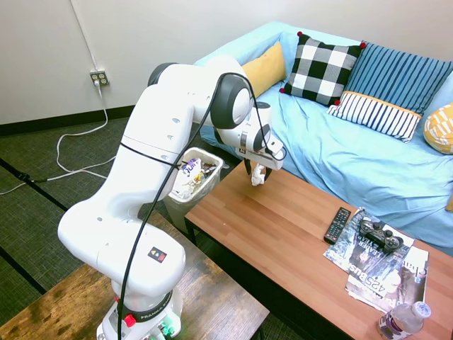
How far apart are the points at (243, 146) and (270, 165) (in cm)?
19.3
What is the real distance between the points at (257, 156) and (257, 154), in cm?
0.7
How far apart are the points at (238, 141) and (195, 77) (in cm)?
41.1
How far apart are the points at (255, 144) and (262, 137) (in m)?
0.034
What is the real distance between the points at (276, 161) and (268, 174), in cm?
10.0
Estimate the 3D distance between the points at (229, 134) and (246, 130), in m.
0.060
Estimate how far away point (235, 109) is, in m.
0.511
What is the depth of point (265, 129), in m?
0.909
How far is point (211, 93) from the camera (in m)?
0.513
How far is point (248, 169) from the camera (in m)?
1.177
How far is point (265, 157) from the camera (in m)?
1.065
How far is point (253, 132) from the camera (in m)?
0.896
